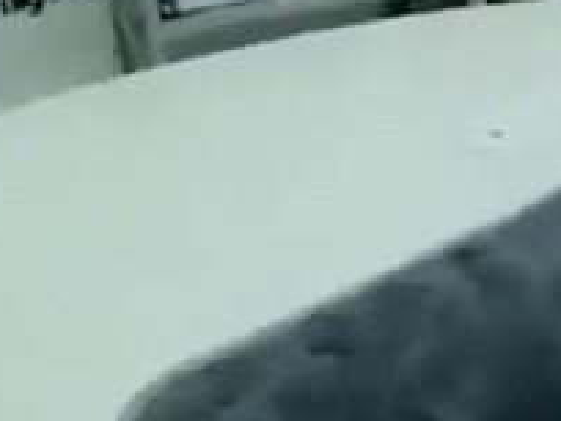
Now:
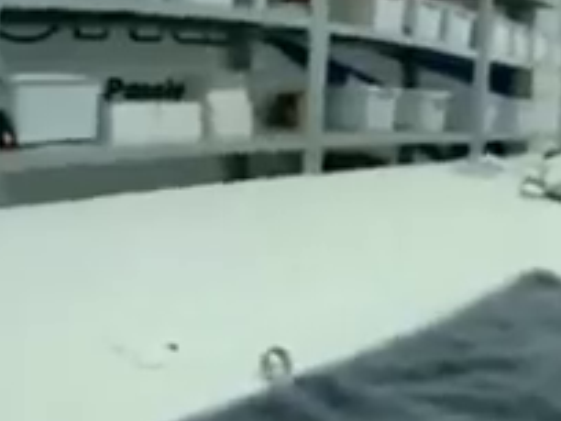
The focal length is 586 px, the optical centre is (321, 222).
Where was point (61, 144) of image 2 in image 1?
[224, 7]
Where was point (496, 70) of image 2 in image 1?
out of view
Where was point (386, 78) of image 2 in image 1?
out of view
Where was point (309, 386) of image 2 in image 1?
out of view
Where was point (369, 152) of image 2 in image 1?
out of view
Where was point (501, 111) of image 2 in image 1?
out of view
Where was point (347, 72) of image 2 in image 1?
out of view
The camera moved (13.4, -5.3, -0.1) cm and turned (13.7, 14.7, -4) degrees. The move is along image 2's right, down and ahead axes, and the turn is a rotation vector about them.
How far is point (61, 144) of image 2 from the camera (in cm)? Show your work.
Same point in image 1: (224, 7)
Lens distortion: too large to triangulate
Estimated depth ≈ 213.2 cm
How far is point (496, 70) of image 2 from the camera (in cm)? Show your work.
Same point in image 1: out of view, so can't triangulate
Estimated depth ≈ 461.3 cm
